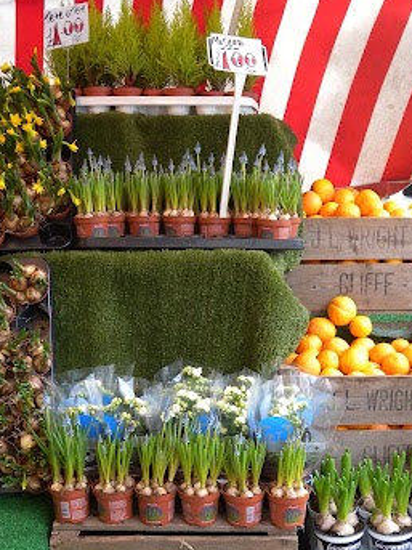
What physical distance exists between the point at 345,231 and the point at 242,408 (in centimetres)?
125

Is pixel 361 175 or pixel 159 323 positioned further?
pixel 361 175

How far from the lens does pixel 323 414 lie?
3.01m

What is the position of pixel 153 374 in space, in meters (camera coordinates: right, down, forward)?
(-0.20, 0.38, 3.19)

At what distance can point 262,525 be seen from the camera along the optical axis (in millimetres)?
2716

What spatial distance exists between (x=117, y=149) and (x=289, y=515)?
1.63 metres

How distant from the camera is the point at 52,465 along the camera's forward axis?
278 cm

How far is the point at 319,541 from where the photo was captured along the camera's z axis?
111 inches

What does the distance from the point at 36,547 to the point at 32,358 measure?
660 millimetres

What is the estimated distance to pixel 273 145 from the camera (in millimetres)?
3550

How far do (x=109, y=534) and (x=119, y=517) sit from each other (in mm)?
84

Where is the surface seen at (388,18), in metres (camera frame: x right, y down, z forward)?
(0.93, -1.29, 4.38)

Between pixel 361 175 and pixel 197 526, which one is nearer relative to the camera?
pixel 197 526

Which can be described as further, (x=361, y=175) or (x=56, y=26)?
(x=361, y=175)

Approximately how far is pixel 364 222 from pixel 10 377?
170 cm

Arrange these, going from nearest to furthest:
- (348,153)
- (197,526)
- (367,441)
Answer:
(197,526) → (367,441) → (348,153)

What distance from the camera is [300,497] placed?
2.66 metres

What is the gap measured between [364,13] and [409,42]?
11.1 inches

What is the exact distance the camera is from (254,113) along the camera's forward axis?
364 cm

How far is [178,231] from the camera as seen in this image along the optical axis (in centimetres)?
323

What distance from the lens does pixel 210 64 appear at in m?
3.26

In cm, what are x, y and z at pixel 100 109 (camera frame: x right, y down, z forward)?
(-42, -66, 351)

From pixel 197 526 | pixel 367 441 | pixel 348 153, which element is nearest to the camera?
pixel 197 526
